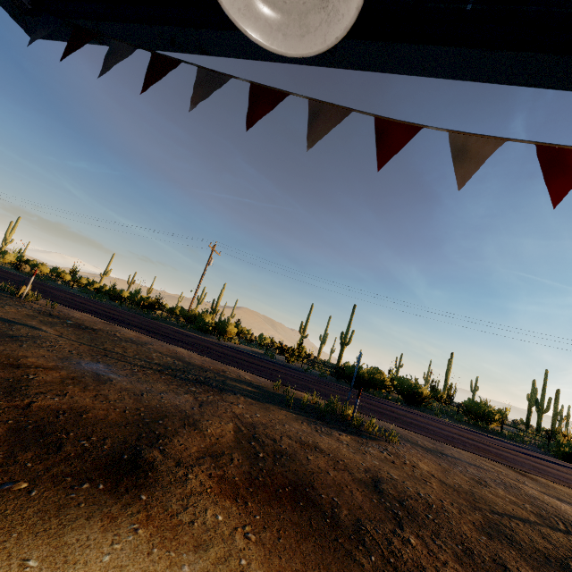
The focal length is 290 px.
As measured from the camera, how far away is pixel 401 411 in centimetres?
1329

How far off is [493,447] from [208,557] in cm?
1322

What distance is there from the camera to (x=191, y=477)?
2.80m

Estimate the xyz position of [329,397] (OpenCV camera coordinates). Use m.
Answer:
(1.54, 3.96, 10.19)

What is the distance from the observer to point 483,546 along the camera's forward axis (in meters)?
3.38

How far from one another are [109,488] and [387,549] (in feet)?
8.56

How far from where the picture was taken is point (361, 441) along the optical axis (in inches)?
238

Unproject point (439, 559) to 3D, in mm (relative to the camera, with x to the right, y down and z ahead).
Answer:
(1539, 2750, 2871)

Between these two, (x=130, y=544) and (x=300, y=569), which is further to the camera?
(x=300, y=569)

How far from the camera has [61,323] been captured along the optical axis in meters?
8.38

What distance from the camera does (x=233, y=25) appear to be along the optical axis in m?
2.43

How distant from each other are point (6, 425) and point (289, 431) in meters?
3.89

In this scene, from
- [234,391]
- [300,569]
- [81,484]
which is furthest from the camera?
[234,391]

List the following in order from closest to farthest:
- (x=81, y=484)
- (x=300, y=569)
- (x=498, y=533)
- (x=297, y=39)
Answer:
1. (x=297, y=39)
2. (x=300, y=569)
3. (x=81, y=484)
4. (x=498, y=533)

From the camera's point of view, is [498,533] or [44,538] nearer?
[44,538]

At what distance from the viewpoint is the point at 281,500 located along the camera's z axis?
3.02m

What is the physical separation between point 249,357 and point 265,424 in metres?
10.7

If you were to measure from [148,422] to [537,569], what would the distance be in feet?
16.3

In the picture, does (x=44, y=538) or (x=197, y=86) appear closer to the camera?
(x=44, y=538)

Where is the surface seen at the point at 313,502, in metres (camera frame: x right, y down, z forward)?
(0.30, 2.40, 3.16)

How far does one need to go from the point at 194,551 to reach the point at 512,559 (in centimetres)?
375

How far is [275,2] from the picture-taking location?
963 mm

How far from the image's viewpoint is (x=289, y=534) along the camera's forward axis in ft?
8.30
